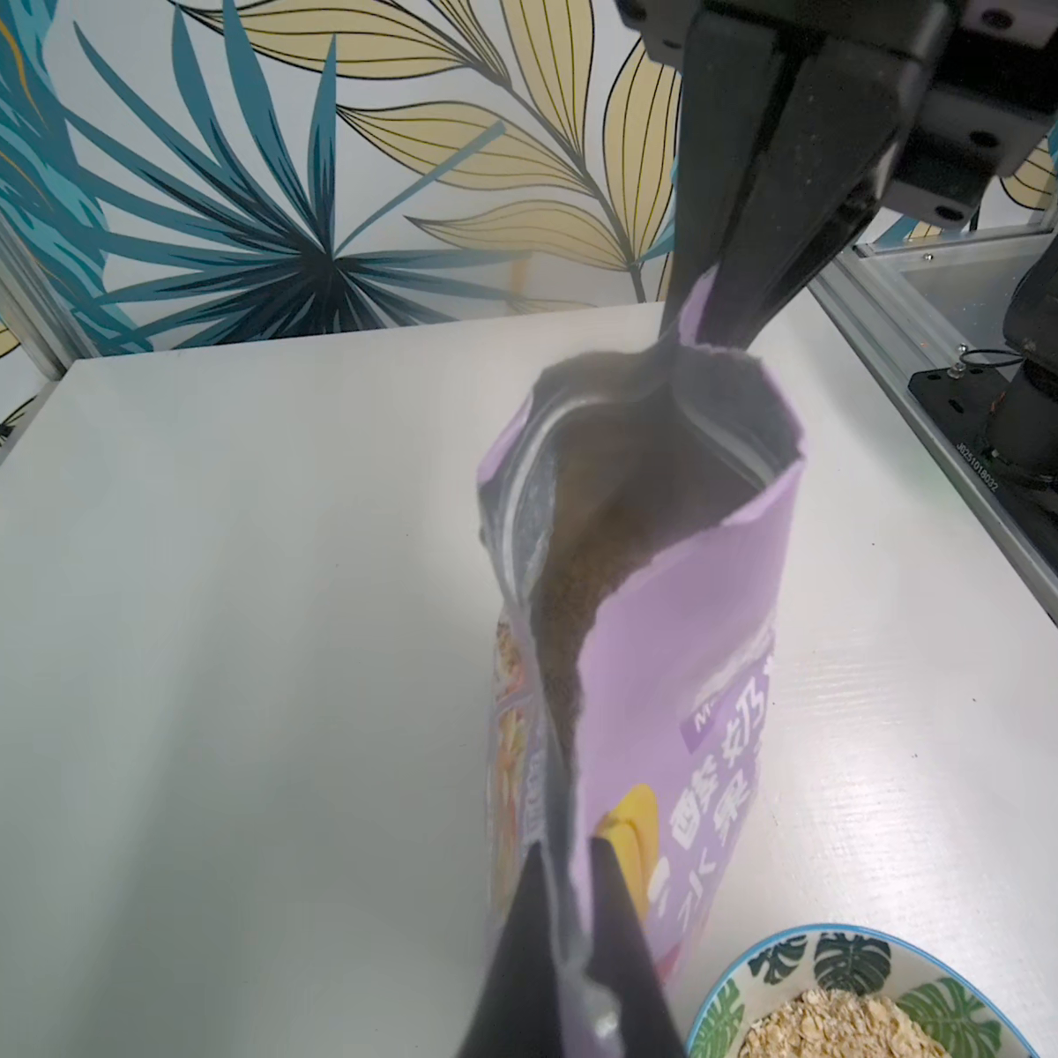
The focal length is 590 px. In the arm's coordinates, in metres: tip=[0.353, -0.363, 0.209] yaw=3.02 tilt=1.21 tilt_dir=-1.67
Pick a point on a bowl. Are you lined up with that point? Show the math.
Bowl: pixel (824, 957)
Spot straight below the gripper: (569, 859)
Error right in the picture ~ 0.082 m
Error up in the picture ~ 0.009 m (measured parallel to the ground, though from here the point appears below the landing spot)
Picture right, in the arm's axes = (cos(yaw), sin(yaw)) = (cos(3.02), sin(3.02)) = (-0.993, 0.121)
Picture up, in the arm's axes = (-sin(yaw), cos(yaw)) = (-0.121, -0.993)
Move = error right * picture right + error up * picture up = 0.082 * (-0.993, 0.121) + 0.009 * (-0.121, -0.993) = (-0.083, 0.001) m
Target = tip + move = (0.353, -0.363) + (-0.083, 0.001) = (0.270, -0.362) m
Length of the move = sqrt((-0.083)**2 + 0.001**2) = 0.083 m
Lined up (within 0.02 m)? 0.083 >= 0.02, so no
